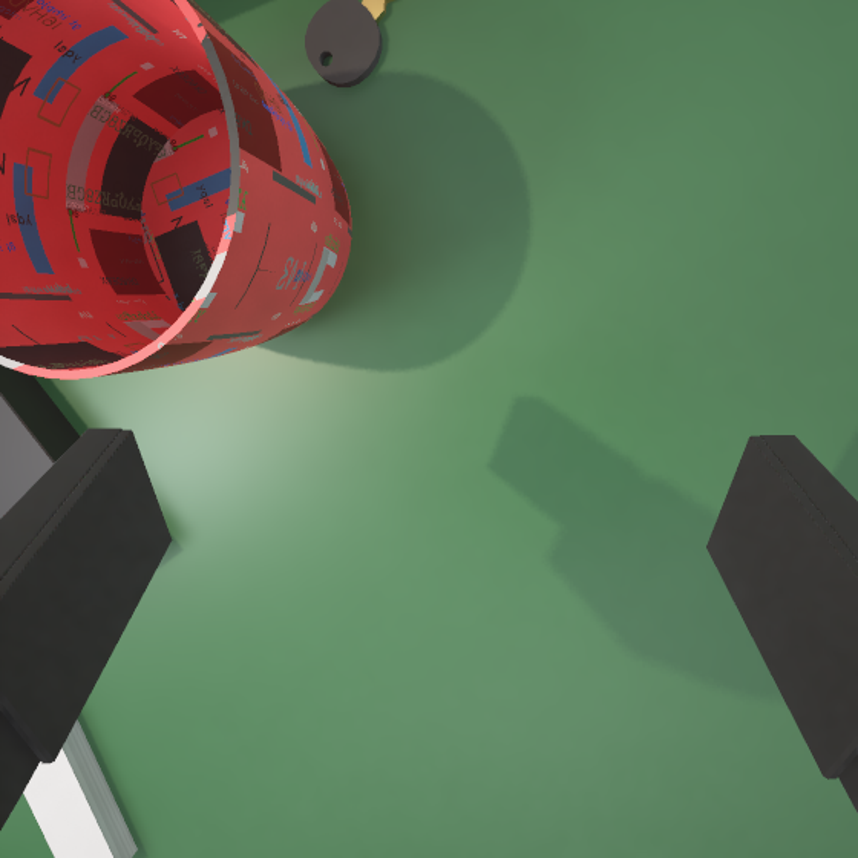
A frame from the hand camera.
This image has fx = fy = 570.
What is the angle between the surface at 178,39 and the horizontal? Around 87 degrees
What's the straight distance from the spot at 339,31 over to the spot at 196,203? Around 0.065 m
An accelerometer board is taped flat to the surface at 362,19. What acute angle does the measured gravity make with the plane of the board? Around 89 degrees
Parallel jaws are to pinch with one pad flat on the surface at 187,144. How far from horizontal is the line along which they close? Around 90 degrees
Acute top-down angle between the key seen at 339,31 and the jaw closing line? Around 33 degrees
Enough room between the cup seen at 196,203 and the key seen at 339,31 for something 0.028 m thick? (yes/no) No
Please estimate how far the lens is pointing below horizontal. Around 75 degrees
